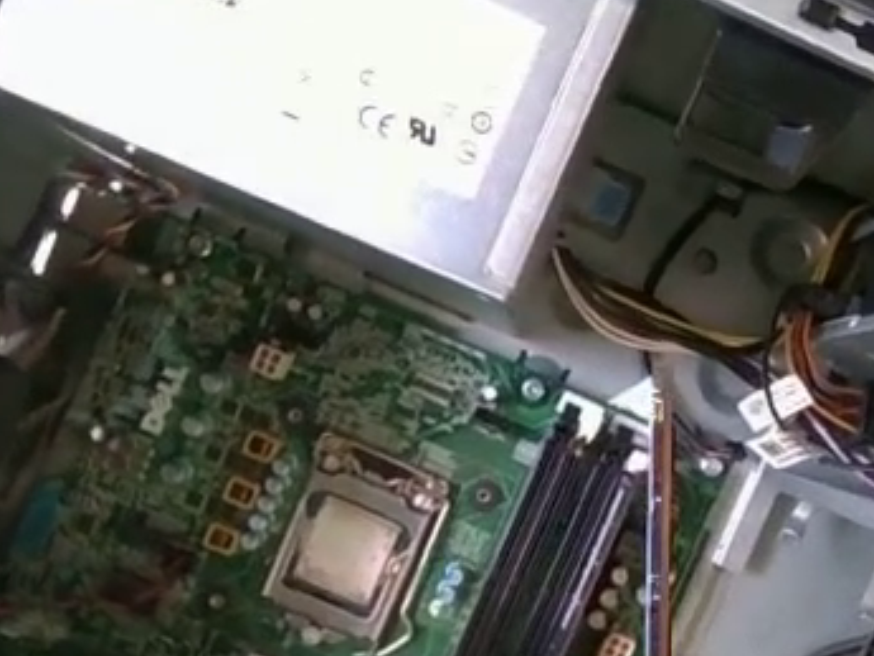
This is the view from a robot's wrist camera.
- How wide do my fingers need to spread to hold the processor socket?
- 4.8 cm.
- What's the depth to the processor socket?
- 36.7 cm.
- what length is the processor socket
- 6.8 cm.
